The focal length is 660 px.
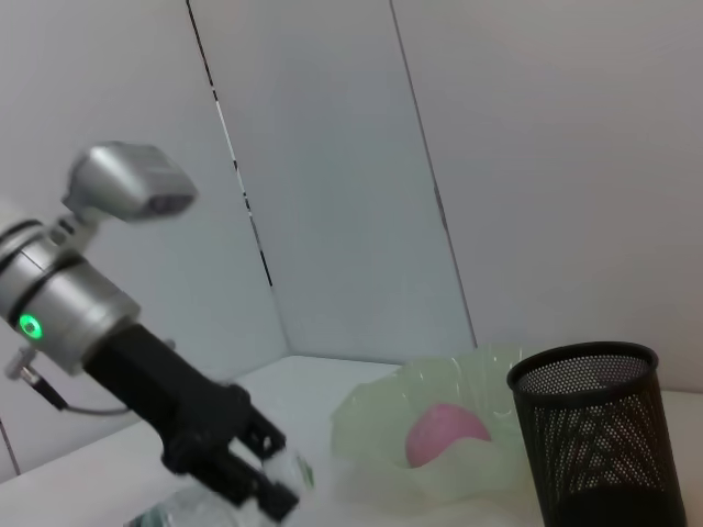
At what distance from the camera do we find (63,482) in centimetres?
75.3

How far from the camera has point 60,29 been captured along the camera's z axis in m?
0.87

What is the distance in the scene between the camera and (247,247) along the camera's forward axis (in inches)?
39.99

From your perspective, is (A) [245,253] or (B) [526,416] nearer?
(B) [526,416]

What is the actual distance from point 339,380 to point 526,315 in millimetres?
286

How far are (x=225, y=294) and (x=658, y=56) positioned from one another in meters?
0.68

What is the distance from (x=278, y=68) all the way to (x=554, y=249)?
43.5 cm

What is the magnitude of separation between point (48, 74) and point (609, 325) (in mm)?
737

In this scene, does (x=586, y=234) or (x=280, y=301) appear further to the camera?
(x=280, y=301)

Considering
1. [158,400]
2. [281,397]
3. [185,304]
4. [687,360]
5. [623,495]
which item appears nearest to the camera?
[623,495]

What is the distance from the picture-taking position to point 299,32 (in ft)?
2.60

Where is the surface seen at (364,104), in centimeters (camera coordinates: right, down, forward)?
(0.6, -18.0, 74.6)

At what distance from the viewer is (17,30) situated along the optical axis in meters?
0.84

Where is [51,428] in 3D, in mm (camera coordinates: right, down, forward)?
(-395, 211, 863)

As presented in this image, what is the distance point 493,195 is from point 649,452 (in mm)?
335

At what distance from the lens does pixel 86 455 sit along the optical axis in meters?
0.83

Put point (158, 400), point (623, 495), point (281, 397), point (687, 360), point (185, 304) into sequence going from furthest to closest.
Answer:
point (185, 304) > point (281, 397) > point (687, 360) > point (158, 400) > point (623, 495)

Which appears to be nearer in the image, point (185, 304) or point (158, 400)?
point (158, 400)

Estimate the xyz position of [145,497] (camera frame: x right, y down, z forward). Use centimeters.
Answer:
(-20.5, 22.4, 64.5)

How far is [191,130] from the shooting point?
966 millimetres

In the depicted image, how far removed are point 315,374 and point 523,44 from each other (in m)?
0.52

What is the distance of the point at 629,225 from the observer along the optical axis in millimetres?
550

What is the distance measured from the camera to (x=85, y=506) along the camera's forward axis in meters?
0.66
